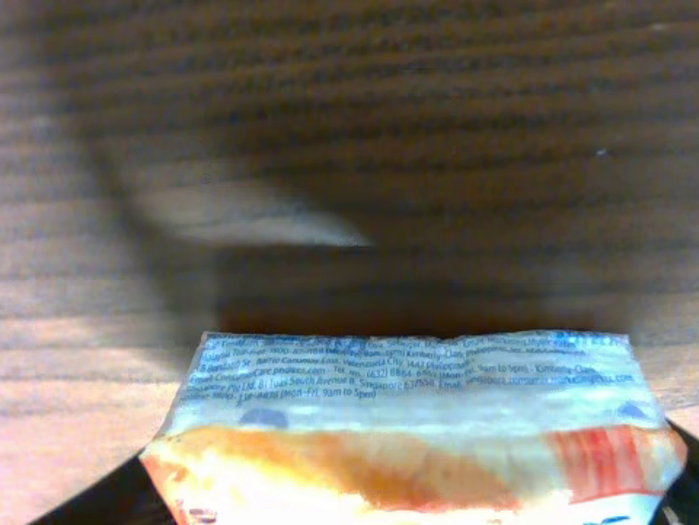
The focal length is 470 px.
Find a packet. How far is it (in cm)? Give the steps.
Pixel: (497, 429)
Edges: (162, 428), (669, 428)
Apparent size = 669 - 162 = 507 px
Real size ~ 7.3 cm
Depth = focal length * real size / apparent size = 470 * 7.3 / 507 = 6.8 cm
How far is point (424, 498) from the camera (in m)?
0.06
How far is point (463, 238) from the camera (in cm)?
7.3
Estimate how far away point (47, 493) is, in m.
0.12
